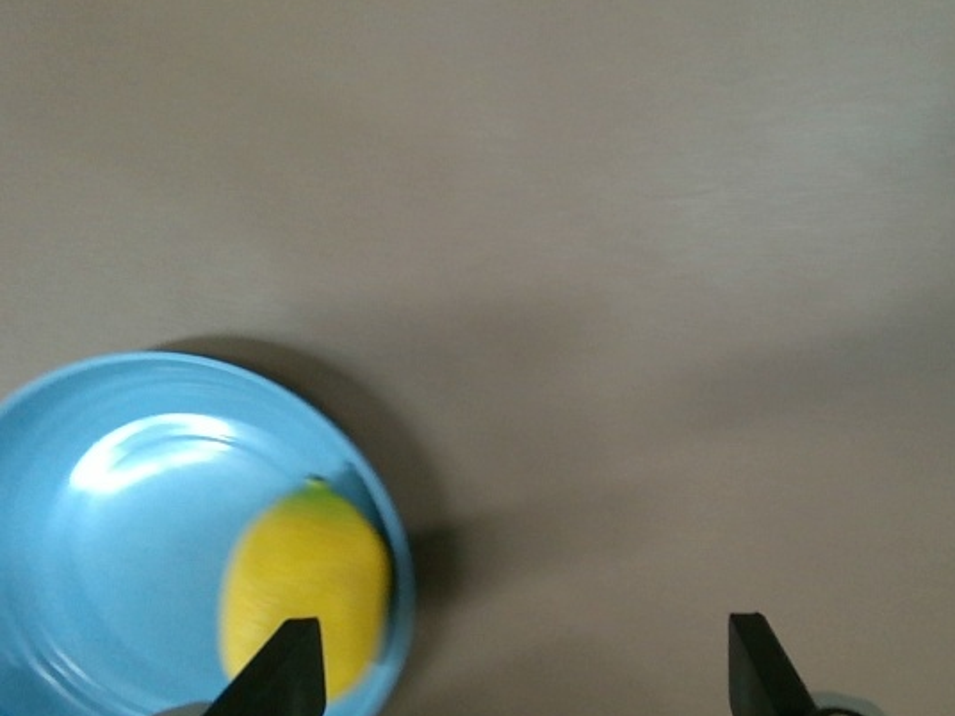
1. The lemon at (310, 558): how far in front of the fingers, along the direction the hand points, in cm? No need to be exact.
9 centimetres
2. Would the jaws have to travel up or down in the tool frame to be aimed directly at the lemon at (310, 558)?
down
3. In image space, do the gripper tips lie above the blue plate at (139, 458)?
no
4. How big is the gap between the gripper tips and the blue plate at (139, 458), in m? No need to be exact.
0.22 metres
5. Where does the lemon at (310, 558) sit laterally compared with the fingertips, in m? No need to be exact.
0.09 metres to the left
